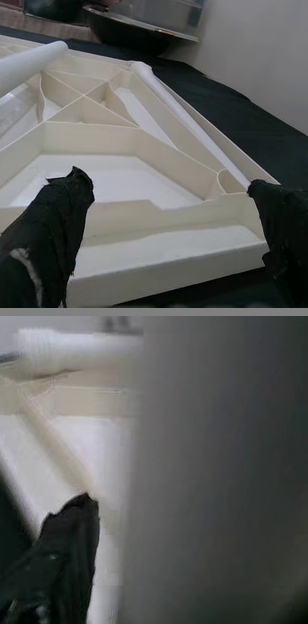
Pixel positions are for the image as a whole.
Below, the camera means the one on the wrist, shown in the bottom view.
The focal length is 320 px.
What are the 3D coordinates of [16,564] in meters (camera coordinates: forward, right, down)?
(0.065, -0.028, 0.019)

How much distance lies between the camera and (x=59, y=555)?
0.223 feet

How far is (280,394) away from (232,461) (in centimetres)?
3.0

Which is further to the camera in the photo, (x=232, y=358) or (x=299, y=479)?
(x=299, y=479)

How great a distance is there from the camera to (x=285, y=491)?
0.081m

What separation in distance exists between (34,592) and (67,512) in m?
0.024

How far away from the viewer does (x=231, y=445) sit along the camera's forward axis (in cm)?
8.3

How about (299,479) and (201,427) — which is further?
(299,479)

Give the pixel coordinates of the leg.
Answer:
(230,481)

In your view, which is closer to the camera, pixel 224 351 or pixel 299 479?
pixel 224 351

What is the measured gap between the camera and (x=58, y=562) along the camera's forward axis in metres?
0.068

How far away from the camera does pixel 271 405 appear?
0.063 metres

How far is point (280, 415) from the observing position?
2.92 inches

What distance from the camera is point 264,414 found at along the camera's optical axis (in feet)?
0.243

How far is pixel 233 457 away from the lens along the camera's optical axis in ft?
0.272

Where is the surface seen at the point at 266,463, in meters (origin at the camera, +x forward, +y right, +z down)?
(0.081, 0.028, -0.002)

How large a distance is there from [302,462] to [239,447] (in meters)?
0.015
